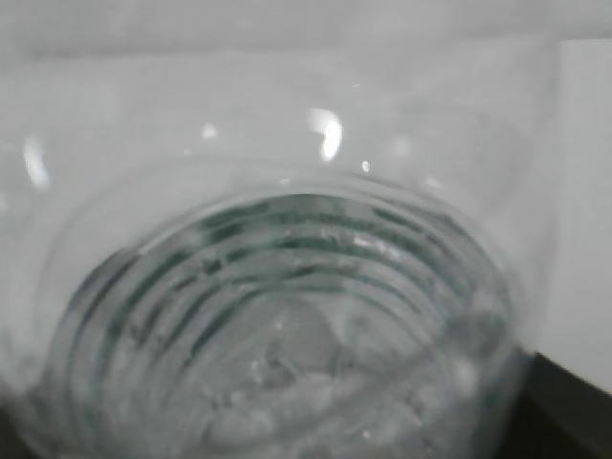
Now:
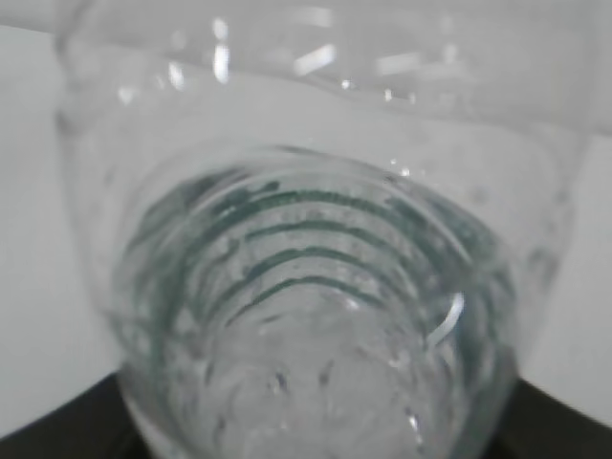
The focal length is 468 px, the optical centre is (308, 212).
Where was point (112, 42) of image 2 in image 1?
out of view
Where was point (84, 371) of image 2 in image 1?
out of view
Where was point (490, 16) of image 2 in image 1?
out of view
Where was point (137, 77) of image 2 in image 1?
out of view
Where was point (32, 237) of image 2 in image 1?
out of view
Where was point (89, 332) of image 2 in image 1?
out of view
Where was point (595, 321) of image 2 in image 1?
[552, 248]
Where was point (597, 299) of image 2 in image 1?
[547, 219]
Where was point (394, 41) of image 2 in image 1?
out of view
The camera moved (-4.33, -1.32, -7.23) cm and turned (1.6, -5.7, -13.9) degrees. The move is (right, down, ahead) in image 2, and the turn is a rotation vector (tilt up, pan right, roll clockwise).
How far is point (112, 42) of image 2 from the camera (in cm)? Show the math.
Match in image 1: out of view, so can't triangulate
Depth by eye ≈ 38.0 cm
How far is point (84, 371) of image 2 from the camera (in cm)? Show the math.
Match in image 1: out of view, so can't triangulate
Depth by eye ≈ 21.1 cm
